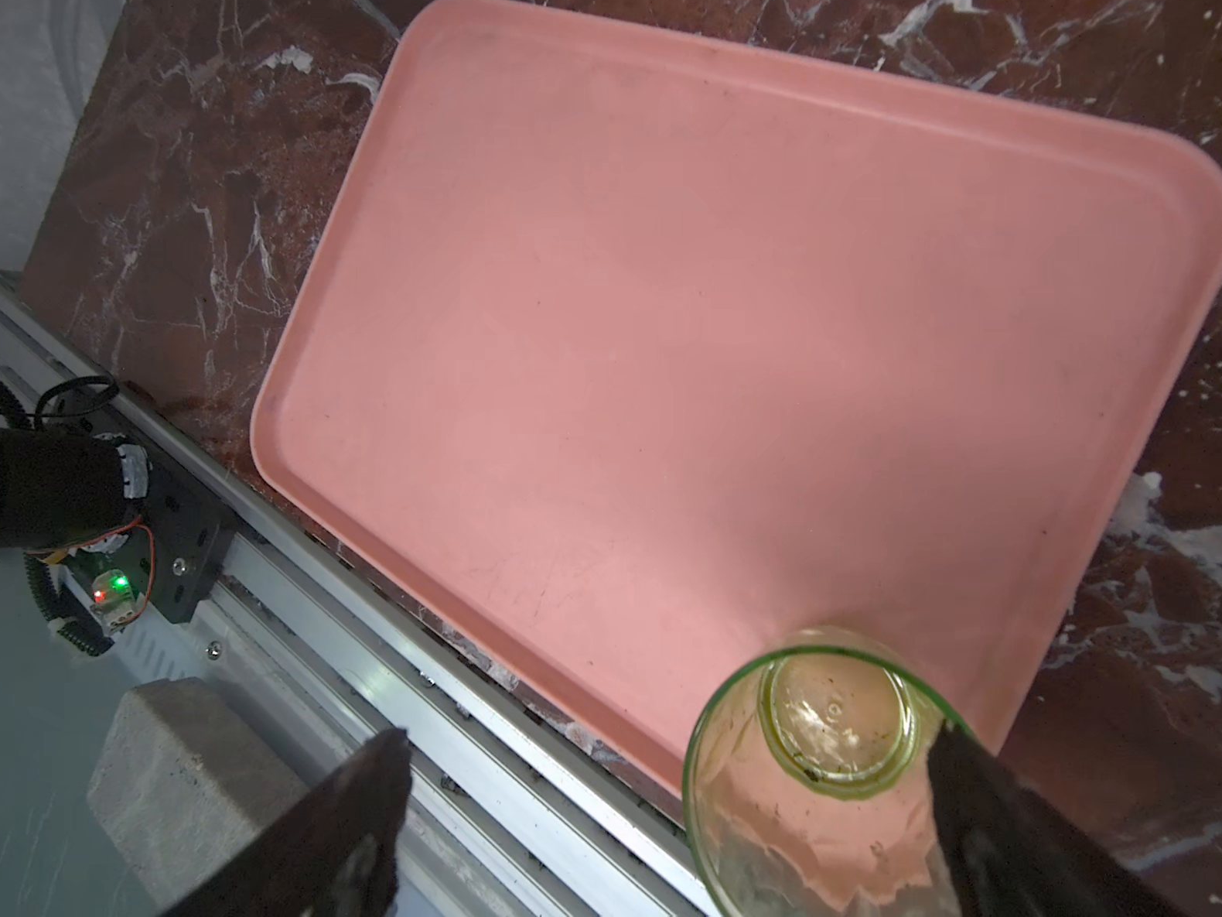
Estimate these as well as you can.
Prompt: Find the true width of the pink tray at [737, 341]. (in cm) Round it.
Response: 27

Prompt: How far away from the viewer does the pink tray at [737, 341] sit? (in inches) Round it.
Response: 9

